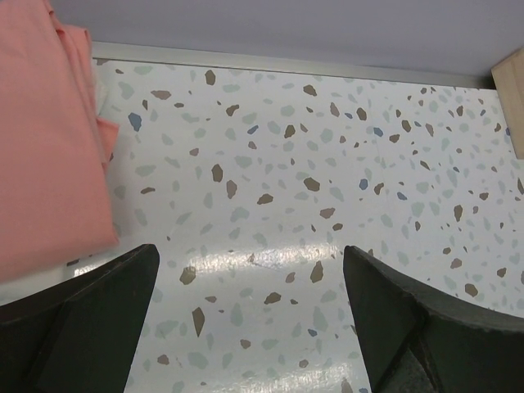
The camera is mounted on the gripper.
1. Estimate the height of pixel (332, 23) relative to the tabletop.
0.052 m
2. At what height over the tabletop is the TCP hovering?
0.191 m
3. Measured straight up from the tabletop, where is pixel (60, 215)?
0.053 m
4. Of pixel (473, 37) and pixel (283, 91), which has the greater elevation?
Pixel (473, 37)
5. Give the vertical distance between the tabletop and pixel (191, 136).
0.000 m
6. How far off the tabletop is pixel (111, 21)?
0.020 m
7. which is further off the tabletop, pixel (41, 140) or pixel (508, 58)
Pixel (41, 140)
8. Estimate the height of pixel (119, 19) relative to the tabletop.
0.024 m
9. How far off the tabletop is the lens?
0.337 m
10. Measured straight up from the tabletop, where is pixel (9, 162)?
0.056 m
